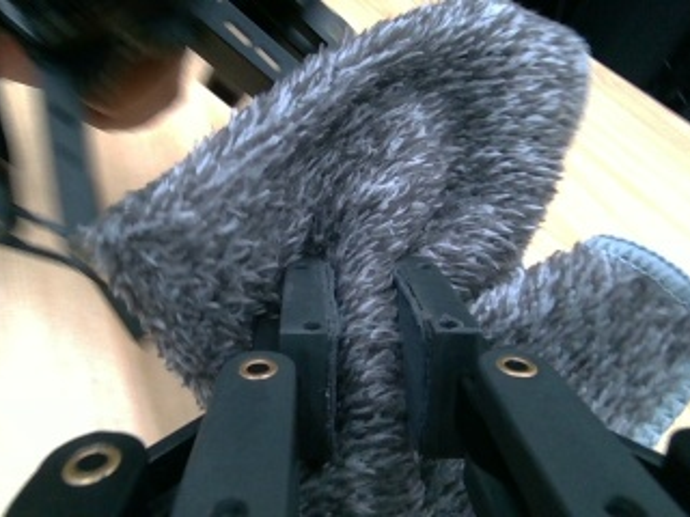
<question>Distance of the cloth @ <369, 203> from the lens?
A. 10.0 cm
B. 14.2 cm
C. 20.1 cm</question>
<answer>A. 10.0 cm</answer>
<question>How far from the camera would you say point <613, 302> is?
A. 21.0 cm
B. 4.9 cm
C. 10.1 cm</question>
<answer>C. 10.1 cm</answer>
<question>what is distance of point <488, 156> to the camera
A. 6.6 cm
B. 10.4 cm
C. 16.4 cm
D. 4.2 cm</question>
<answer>B. 10.4 cm</answer>
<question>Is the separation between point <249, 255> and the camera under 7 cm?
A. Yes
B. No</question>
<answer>B. No</answer>
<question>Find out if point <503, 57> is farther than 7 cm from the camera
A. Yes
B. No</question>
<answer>A. Yes</answer>
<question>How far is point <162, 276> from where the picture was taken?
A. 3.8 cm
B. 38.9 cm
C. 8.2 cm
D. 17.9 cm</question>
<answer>C. 8.2 cm</answer>
